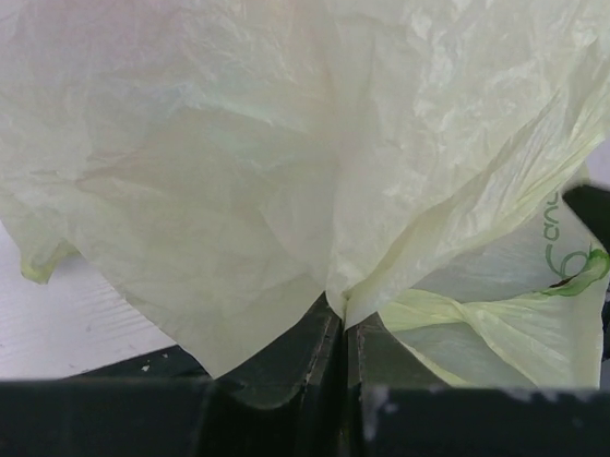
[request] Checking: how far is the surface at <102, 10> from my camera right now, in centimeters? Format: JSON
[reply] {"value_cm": 23.0}
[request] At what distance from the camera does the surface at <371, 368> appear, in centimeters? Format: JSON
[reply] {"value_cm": 8.2}
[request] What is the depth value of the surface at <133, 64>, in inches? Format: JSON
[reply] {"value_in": 9.2}
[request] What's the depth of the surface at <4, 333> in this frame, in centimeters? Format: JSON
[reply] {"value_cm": 25.6}
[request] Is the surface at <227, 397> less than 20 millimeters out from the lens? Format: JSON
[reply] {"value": false}
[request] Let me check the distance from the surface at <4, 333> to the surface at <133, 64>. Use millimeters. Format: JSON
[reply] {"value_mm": 150}
